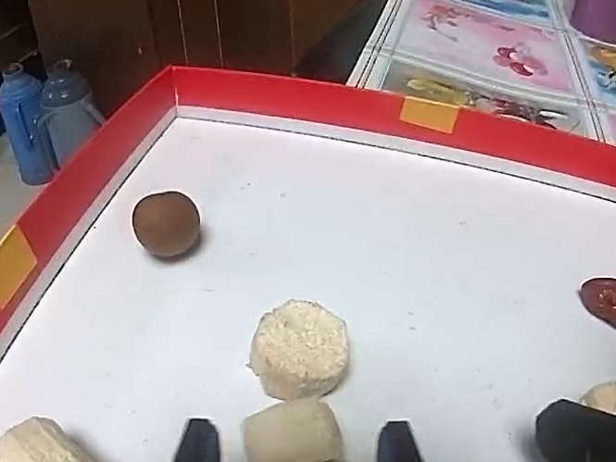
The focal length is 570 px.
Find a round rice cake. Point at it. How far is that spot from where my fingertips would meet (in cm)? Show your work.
Where the fingertips would meet: at (297, 438), depth ≈ 13.1 cm
Round rice cake: at (300, 350), depth ≈ 15.8 cm
Forward = object depth - fingertip depth = 15.8 - 13.1 = 2.7 cm
Right of the fingertips ≈ 0.1 cm
Down from the fingertips ≈ -1.8 cm
Straight-line distance = √(forward² + right² + down²) = √(2.7² + 0.1² + (-1.8)²) = 3.2 cm
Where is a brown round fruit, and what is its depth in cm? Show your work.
Pixel: (166, 223)
Edges: (160, 192), (174, 261)
Size in pixels = √((174 - 160)² + (261 - 192)²) = 70 px
Actual size ≈ 2.5 cm
Depth = focal length × actual size / size in pixels = 570 × 2.5 / 70 = 20.4 cm
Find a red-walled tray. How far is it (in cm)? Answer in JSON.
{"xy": [82, 205], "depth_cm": 21.1}
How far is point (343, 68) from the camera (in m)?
0.34
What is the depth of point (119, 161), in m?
0.23
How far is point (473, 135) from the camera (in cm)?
24.4
